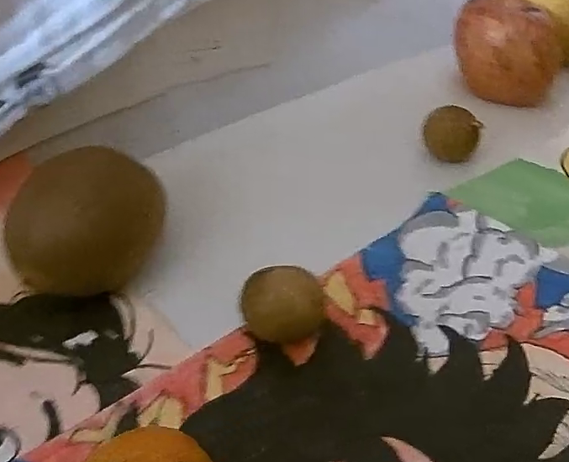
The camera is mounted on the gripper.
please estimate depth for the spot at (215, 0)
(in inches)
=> 11 inches
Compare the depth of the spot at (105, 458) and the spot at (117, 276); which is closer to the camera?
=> the spot at (105, 458)
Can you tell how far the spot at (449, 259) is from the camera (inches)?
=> 9 inches
